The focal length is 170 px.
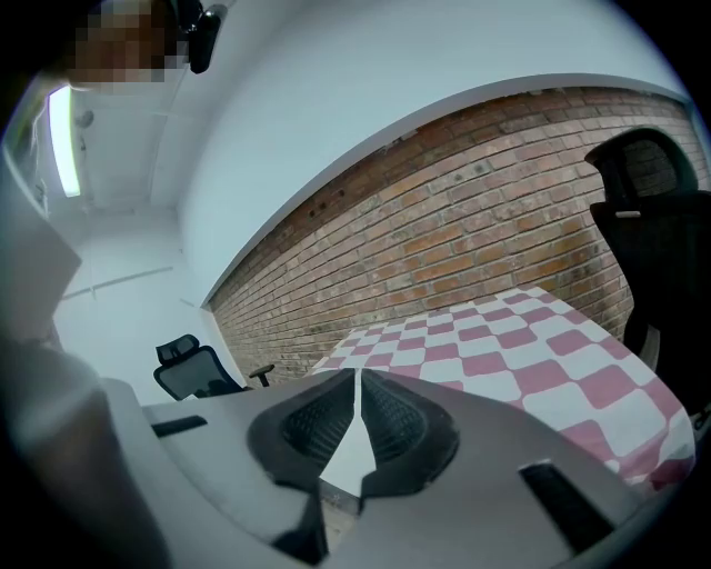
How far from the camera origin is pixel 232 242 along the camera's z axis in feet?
3.230

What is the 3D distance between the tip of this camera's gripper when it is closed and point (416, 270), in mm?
590

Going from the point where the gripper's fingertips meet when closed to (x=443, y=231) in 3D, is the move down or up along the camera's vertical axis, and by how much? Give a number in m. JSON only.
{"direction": "up", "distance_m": 0.246}

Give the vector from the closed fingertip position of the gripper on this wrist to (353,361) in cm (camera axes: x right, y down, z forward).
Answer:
(-0.5, 19.1, 39.9)

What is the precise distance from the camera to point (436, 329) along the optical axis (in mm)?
498

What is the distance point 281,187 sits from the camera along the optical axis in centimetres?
68.2

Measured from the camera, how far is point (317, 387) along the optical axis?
0.078 m

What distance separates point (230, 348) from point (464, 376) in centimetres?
262.3

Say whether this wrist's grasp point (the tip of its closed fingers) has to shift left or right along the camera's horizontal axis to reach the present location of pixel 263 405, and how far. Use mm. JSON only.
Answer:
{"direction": "left", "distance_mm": 33}

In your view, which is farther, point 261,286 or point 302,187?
point 261,286

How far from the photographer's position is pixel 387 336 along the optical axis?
0.597 meters

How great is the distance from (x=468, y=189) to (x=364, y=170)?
41.2cm

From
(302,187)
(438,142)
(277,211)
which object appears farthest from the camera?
(277,211)

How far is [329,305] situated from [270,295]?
0.522 m

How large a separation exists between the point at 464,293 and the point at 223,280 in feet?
5.937

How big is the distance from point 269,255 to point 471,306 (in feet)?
3.711

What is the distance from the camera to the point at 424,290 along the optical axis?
0.638 metres

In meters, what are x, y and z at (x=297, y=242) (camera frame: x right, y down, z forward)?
(-0.334, -0.232, 0.883)

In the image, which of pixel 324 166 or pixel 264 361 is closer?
pixel 324 166

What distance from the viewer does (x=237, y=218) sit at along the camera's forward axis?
2.965ft

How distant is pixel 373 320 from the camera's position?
774 millimetres

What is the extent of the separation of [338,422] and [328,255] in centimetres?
77.2

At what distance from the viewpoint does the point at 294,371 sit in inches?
47.67

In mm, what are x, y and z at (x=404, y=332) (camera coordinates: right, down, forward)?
(166, 169, 569)

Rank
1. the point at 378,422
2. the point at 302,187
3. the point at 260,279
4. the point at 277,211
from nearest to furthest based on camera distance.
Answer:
the point at 378,422 → the point at 302,187 → the point at 277,211 → the point at 260,279

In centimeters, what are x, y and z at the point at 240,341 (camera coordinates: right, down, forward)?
(-132.2, 64.2, 162.4)

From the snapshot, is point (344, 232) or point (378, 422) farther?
point (344, 232)
